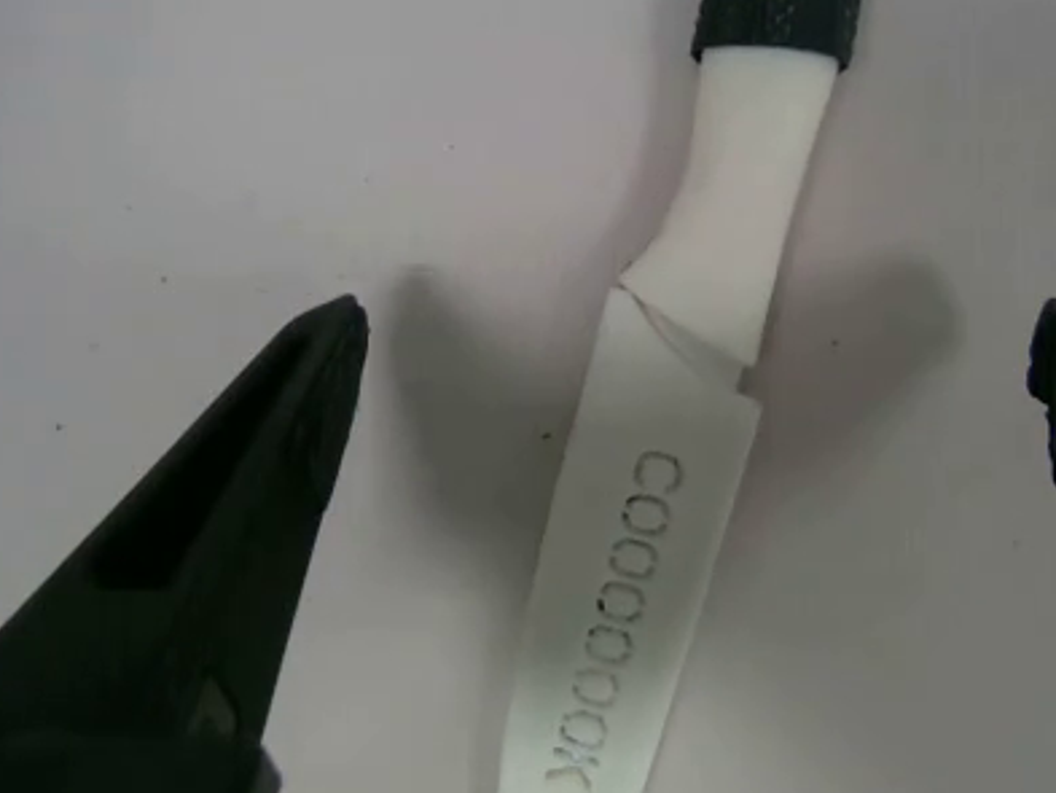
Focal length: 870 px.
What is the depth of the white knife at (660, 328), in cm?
12.4
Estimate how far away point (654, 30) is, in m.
0.123
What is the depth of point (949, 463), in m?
0.132
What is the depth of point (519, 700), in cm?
13.7
